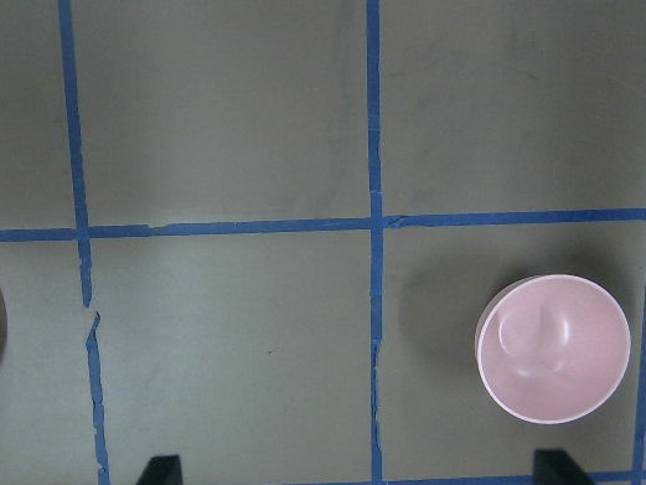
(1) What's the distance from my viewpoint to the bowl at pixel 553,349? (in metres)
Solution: About 0.49 metres.
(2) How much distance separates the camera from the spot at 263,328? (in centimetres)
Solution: It's 49 centimetres away.
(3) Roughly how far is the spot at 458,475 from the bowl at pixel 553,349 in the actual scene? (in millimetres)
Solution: Roughly 142 millimetres in a straight line.
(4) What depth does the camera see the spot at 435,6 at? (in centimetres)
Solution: 46 centimetres from the camera.
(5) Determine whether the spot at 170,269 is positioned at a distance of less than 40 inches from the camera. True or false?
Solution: true
